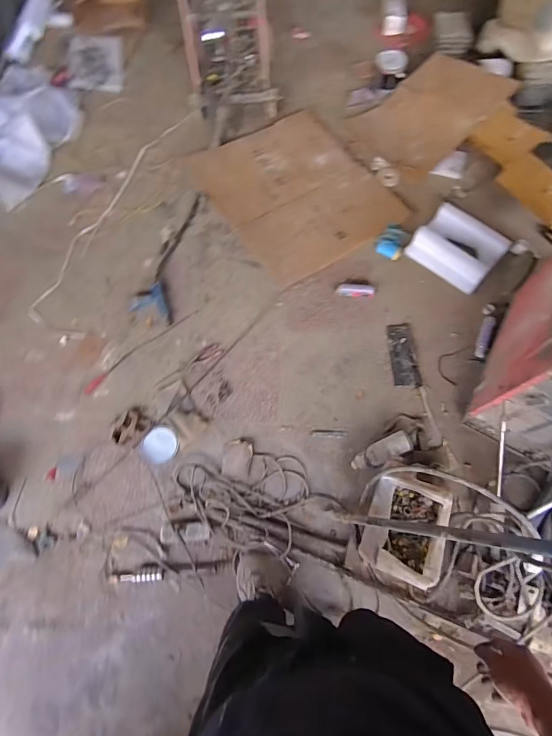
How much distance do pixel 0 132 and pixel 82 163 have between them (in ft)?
1.367

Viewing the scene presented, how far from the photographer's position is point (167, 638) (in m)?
1.326

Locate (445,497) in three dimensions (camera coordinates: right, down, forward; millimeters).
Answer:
(546, 416, 1297)

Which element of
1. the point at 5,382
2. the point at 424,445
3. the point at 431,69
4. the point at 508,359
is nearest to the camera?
the point at 508,359

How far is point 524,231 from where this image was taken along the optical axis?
1899 mm

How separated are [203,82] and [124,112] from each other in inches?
21.64

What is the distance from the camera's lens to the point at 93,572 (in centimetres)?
140.1

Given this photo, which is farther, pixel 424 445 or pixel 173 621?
pixel 424 445

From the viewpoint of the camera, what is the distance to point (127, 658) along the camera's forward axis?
1.315 meters

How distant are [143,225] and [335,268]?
94.5 cm

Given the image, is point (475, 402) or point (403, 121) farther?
point (403, 121)

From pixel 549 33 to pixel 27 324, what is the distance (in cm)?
276.2

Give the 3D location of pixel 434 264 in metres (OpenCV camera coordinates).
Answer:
(0.706, -0.462, 1.797)

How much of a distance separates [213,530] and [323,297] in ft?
3.405

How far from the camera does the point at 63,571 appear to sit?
1.412 meters

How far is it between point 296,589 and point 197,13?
2.587 meters

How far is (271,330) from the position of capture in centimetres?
171.8

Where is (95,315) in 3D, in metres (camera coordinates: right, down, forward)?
(-0.783, -0.229, 1.753)

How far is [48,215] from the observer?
1.969 m

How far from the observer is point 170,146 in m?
2.046

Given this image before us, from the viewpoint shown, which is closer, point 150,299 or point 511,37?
point 150,299

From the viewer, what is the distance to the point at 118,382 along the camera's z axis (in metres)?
1.644

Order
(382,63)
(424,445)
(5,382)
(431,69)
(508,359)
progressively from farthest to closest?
(382,63)
(431,69)
(5,382)
(424,445)
(508,359)
